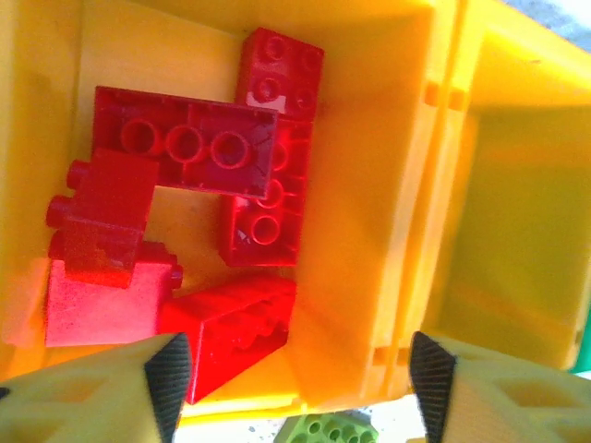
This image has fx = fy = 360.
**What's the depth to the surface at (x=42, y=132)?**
9.8cm.

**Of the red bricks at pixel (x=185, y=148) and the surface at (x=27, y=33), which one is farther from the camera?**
The red bricks at pixel (x=185, y=148).

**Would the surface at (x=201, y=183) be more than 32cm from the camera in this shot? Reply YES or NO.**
NO.

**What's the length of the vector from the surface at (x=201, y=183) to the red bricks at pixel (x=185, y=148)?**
1.3cm.

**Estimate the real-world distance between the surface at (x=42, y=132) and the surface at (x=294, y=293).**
11.1cm.

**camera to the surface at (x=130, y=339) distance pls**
13.0cm.

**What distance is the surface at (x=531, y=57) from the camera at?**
13.7cm.

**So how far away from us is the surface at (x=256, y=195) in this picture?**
13.1cm.

